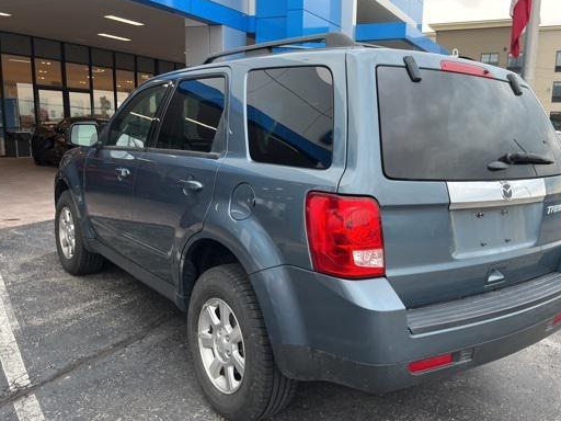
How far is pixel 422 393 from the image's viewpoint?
3.16m

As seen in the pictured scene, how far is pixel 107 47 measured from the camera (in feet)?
69.4

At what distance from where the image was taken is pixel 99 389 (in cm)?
316

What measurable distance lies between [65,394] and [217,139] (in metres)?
1.69

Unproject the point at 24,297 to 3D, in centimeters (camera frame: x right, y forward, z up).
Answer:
(-217, 466, -74)

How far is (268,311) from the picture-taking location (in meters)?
2.45

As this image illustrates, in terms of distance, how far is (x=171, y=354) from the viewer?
3.61 m

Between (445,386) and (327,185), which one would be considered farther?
(445,386)

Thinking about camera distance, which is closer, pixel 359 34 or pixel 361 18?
pixel 359 34

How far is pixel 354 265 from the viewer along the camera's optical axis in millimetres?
2202

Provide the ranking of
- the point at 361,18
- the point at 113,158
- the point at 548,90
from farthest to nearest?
the point at 548,90, the point at 361,18, the point at 113,158

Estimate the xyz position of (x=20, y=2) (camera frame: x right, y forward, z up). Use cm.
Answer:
(-634, 1354, 507)

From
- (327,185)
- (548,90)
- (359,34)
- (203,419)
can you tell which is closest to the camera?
(327,185)

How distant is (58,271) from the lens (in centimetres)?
543

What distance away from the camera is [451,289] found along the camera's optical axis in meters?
2.45

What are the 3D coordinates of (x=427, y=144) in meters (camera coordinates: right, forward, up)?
(0.67, 2.41, 0.30)

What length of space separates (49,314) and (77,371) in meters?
1.09

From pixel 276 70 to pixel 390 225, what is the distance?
1.06m

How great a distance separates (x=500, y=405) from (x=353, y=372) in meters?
1.33

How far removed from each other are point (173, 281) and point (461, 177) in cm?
184

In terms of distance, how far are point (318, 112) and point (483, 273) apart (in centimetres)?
111

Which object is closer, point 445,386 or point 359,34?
point 445,386

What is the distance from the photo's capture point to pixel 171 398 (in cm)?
307
